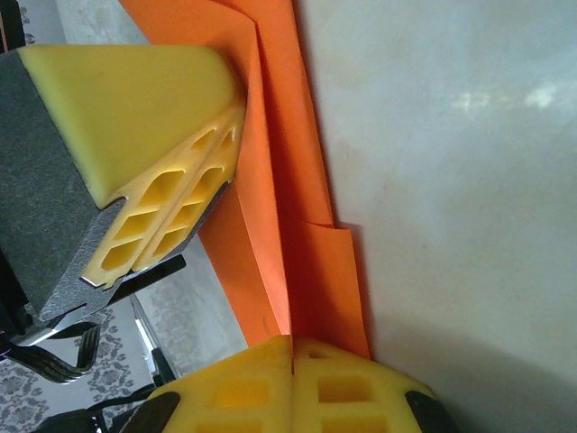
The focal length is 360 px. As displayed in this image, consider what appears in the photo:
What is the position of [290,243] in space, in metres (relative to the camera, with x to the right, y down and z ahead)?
(0.001, 0.006, 0.087)

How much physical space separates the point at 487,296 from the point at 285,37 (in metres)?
0.059

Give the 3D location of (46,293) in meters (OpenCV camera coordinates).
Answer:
(-0.053, 0.016, 0.076)

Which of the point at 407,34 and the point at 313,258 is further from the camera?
the point at 313,258

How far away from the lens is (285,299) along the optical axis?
0.093 meters

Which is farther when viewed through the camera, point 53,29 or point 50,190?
point 53,29

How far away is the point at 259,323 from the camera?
12.2 centimetres

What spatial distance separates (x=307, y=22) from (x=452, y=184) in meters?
0.042

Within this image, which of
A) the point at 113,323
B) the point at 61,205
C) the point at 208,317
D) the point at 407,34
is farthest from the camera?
the point at 113,323

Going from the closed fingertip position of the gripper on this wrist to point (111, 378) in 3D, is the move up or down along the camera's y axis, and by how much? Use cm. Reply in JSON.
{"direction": "down", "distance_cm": 25.3}

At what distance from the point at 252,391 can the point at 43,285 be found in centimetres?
5.1

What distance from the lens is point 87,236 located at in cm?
7.1

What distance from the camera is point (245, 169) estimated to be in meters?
0.094

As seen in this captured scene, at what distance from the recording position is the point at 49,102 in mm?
67

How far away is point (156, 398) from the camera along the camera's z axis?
0.205ft

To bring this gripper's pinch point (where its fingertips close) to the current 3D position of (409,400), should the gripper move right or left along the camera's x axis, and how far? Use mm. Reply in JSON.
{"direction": "right", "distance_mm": 20}

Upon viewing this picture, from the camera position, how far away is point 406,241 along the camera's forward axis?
61 millimetres

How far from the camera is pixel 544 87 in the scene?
0.039 meters

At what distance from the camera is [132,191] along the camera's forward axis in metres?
0.072

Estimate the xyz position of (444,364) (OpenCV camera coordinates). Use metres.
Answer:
(0.027, 0.025, 0.060)

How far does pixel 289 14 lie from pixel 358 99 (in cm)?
2.3

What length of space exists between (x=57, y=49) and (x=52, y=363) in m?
0.113

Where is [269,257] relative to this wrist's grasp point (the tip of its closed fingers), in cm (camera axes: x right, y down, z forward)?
(-0.6, -2.6, 0.0)

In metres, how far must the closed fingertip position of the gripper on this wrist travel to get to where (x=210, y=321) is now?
0.108

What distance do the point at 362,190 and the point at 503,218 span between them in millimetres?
26

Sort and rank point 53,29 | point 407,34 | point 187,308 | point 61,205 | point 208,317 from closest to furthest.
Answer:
point 407,34 < point 61,205 < point 208,317 < point 187,308 < point 53,29

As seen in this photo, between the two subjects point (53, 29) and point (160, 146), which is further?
point (53, 29)
